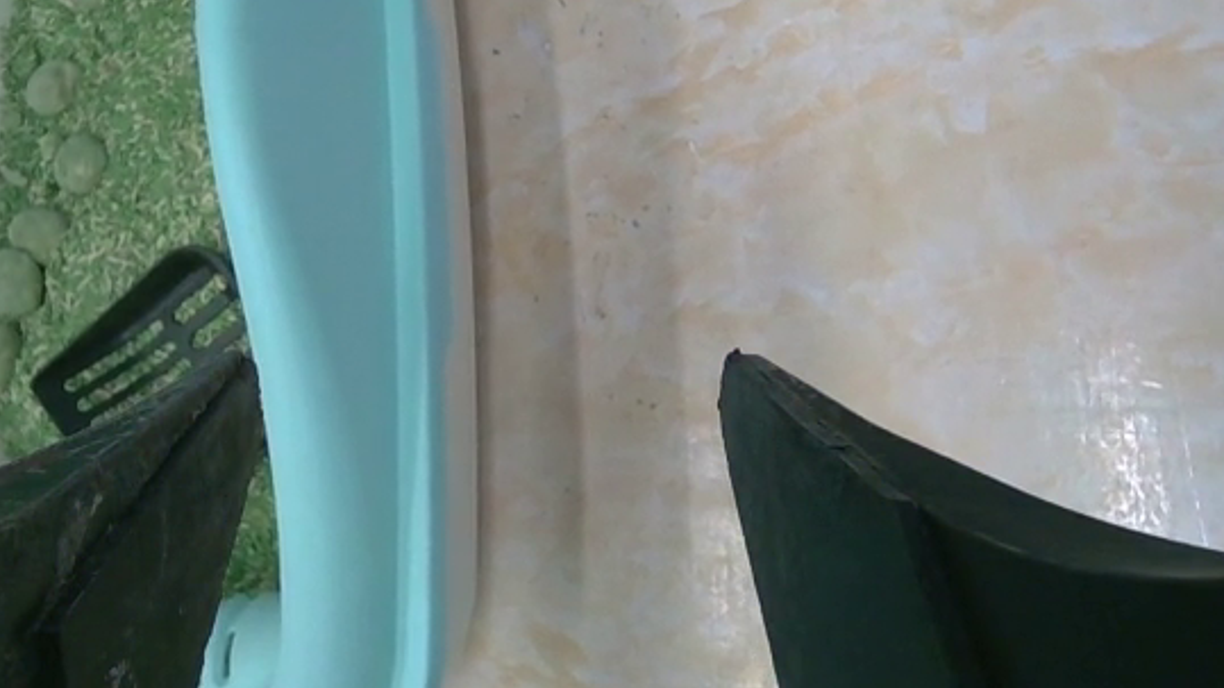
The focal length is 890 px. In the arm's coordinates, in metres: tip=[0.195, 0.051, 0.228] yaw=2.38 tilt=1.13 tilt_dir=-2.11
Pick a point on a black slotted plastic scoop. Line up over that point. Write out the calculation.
Black slotted plastic scoop: at (178, 319)
Going straight down, the gripper lands at: (740, 406)
Error right in the picture ≈ -0.268 m
Error up in the picture ≈ 0.043 m
Picture right, in the arm's axes = (cos(yaw), sin(yaw)) = (cos(2.38), sin(2.38)) = (-0.724, 0.690)
Picture up, in the arm's axes = (-sin(yaw), cos(yaw)) = (-0.690, -0.724)
Move = error right × picture right + error up × picture up = -0.268 × (-0.724, 0.690) + 0.043 × (-0.690, -0.724) = (0.164, -0.216) m
Target = tip + move = (0.195, 0.051) + (0.164, -0.216) = (0.359, -0.165) m
Length of the move = √(0.164² + (-0.216)²) = 0.271 m
Lined up before the move (within 0.02 m)? 0.271 ≥ 0.02, so no
